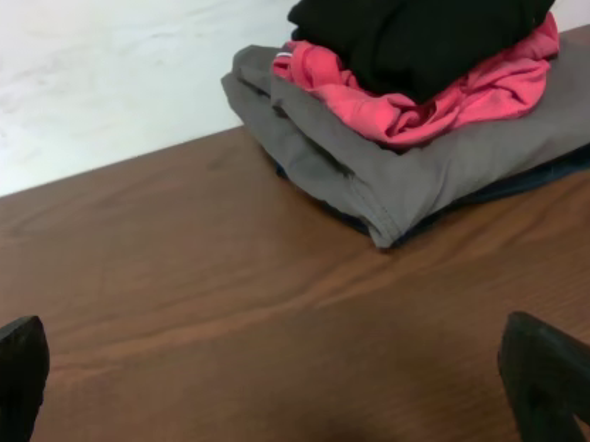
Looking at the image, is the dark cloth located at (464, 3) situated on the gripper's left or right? right
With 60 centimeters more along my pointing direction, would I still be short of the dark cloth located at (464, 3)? no
